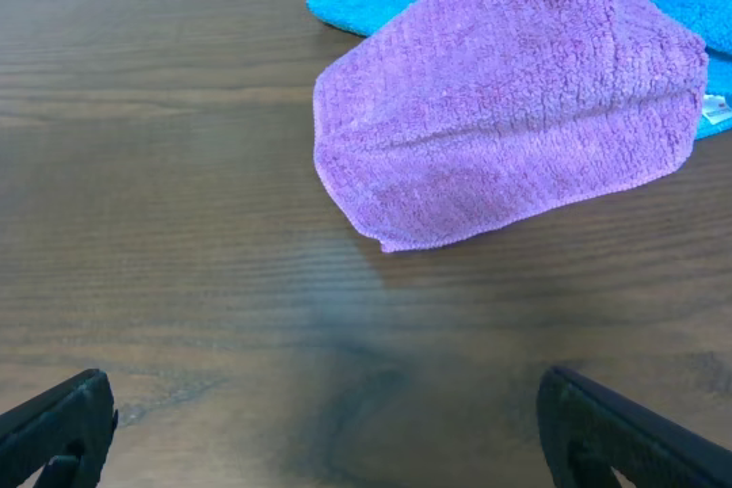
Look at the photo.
Q1. Left of the end effector or right of it, where's the purple cloth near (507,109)?
A1. right

Q2. Is moving up or moving down in the wrist cam view what aims the gripper at the purple cloth?
A2. up

Q3. Tell me how far into the scene the purple cloth sits, measured from the camera. In m, please.
A3. 0.222 metres

